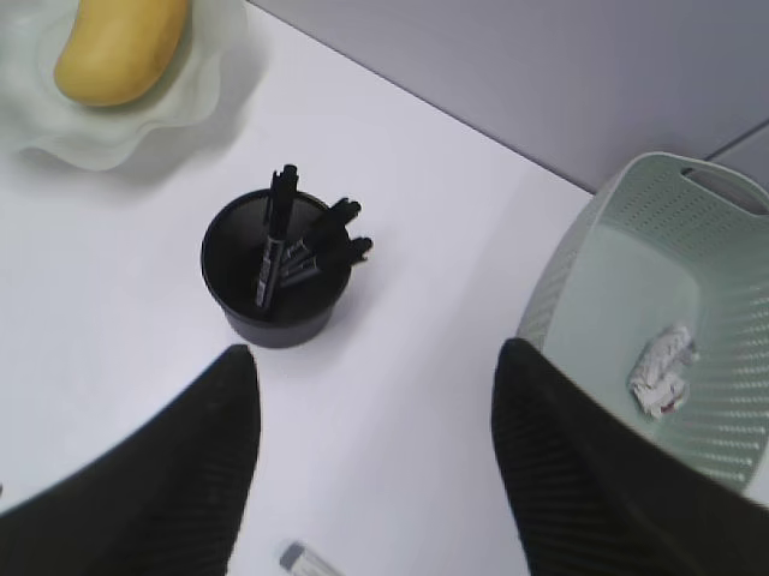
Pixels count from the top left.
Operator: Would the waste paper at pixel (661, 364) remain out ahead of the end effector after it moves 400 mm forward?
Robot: no
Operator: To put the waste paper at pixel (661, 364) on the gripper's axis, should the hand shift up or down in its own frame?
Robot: down
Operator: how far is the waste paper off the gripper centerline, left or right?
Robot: right: 208 mm
